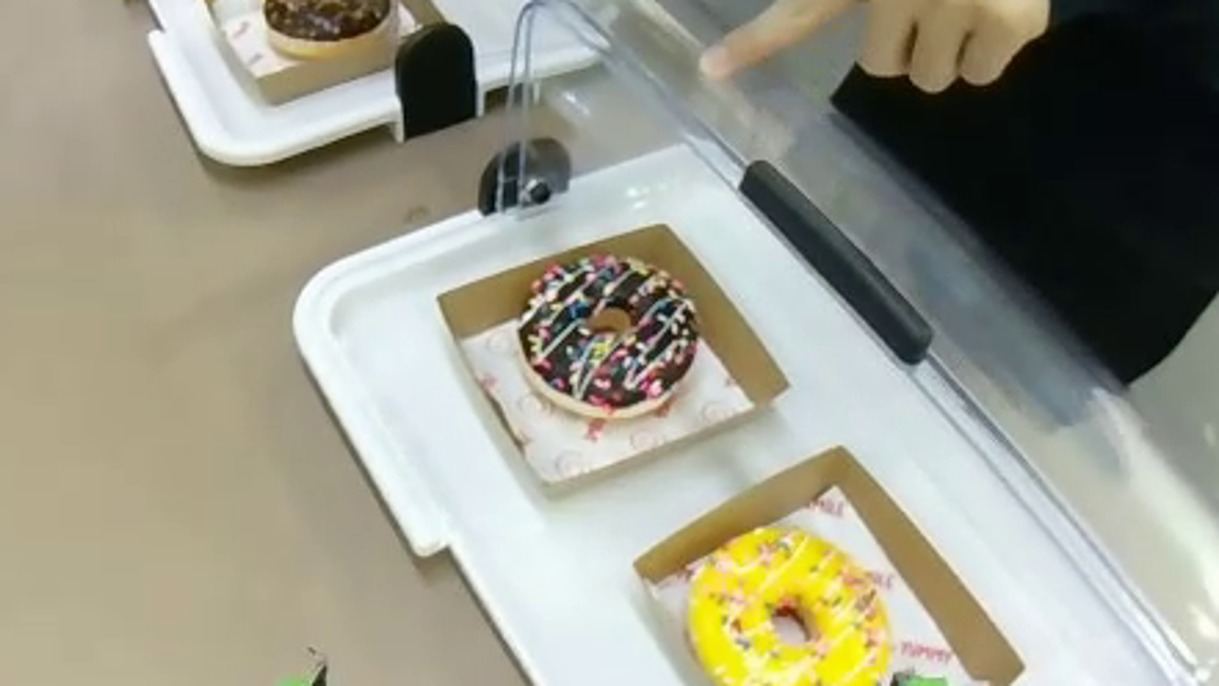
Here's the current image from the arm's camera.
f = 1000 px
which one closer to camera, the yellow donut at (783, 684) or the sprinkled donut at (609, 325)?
the yellow donut
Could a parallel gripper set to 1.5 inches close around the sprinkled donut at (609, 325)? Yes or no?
no
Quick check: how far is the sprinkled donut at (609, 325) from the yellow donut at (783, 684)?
8.1 inches
